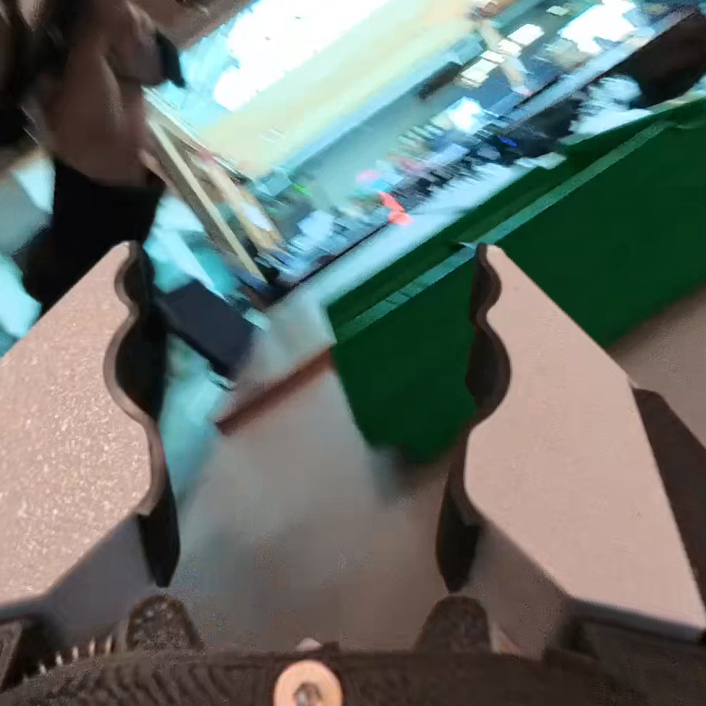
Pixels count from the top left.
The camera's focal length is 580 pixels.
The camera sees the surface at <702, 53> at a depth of 328 centimeters.
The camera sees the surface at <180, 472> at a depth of 298 centimeters.
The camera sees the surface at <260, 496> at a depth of 52 centimeters.
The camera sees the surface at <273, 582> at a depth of 38 centimeters.
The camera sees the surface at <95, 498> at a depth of 7 centimeters.
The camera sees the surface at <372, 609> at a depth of 30 centimeters.
